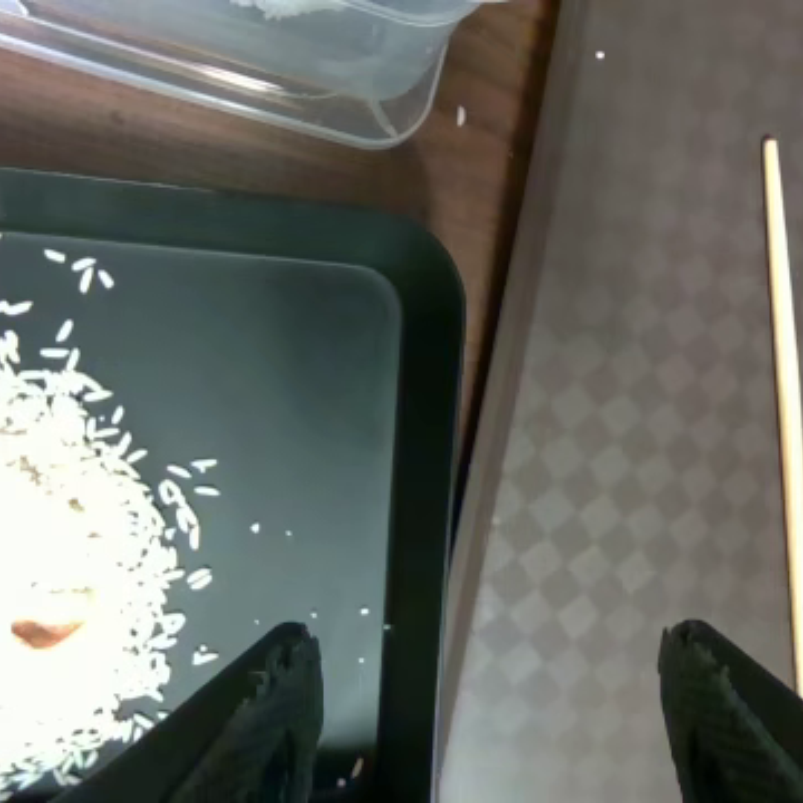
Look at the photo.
Estimate the left/right move needed to align the gripper with the black tray seen at (273, 335). Answer in centimetres. Tell me briefly. -> Maybe 6.2 cm left.
How far must the end effector move forward until its tips are level with the black tray seen at (273, 335)? Answer in centimetres. Tell me briefly. -> 13.0 cm from the fingertips.
